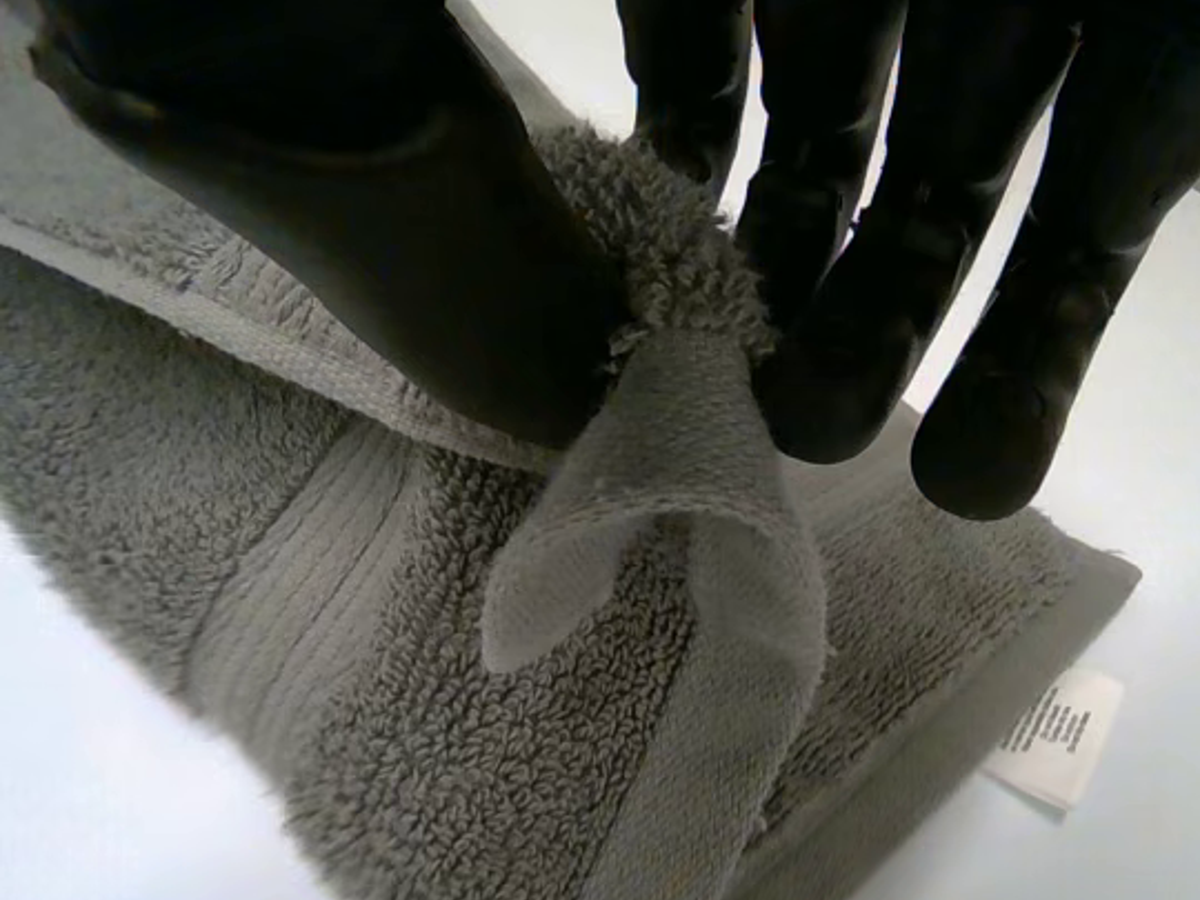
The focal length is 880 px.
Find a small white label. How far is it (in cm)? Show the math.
Position in the image: (1056, 741)
Edge pixels: (1027, 713), (1099, 756)
Size in the image = √((1099 − 1027)² + (756 − 713)²) = 84 px
True size ≈ 2.2 cm
Depth = focal length × true size ÷ size in the image = 880 × 2.2 ÷ 84 = 23.0 cm
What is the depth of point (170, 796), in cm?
17.0
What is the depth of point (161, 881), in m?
0.16
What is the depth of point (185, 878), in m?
0.16
